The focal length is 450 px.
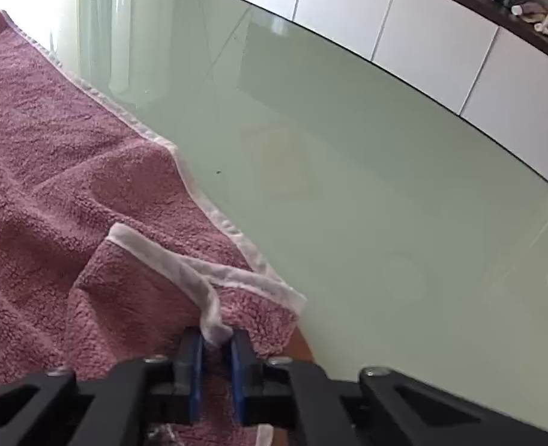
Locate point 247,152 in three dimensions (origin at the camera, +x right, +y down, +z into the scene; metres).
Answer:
(-0.016, -0.042, 0.267)

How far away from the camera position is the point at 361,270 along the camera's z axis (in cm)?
22.1

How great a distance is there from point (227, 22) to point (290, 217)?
26.7 centimetres

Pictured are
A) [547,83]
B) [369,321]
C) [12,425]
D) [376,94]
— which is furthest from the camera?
[547,83]

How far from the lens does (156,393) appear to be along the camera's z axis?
86 millimetres

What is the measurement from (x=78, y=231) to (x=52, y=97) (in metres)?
0.133

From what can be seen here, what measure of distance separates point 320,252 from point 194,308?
0.090 m

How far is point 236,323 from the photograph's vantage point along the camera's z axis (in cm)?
15.2

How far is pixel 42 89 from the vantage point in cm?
26.9

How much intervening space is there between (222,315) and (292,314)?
0.028 m

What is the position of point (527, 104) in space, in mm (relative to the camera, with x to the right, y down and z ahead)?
(787, -359, 1174)

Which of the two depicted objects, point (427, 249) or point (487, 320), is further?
point (427, 249)

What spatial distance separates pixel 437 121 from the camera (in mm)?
354

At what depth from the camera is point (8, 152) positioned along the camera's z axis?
0.217 m

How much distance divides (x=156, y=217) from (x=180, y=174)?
3.3 cm

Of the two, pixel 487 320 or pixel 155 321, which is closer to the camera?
pixel 155 321

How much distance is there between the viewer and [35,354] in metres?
0.137

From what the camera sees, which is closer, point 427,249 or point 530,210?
point 427,249

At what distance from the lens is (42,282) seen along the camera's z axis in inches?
6.65

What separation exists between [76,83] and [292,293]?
0.728 ft

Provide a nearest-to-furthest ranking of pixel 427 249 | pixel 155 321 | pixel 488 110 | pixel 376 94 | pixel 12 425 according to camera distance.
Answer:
pixel 12 425 < pixel 155 321 < pixel 427 249 < pixel 376 94 < pixel 488 110

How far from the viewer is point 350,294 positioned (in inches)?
8.22

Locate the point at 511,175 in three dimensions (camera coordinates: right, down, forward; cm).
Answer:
(19.6, -3.9, 32.7)
